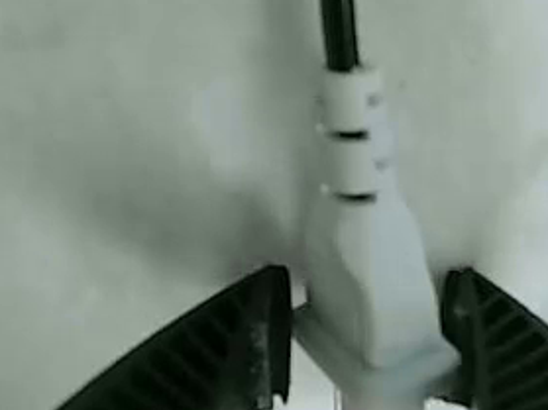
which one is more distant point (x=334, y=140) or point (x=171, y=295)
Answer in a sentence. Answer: Of point (x=334, y=140) and point (x=171, y=295), the more distant from the viewpoint is point (x=171, y=295).
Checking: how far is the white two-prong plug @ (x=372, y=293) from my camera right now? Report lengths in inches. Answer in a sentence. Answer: The white two-prong plug @ (x=372, y=293) lies at roughly 4.3 inches from the camera.
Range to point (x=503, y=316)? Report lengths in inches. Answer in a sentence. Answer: The depth of point (x=503, y=316) is 4.5 inches.
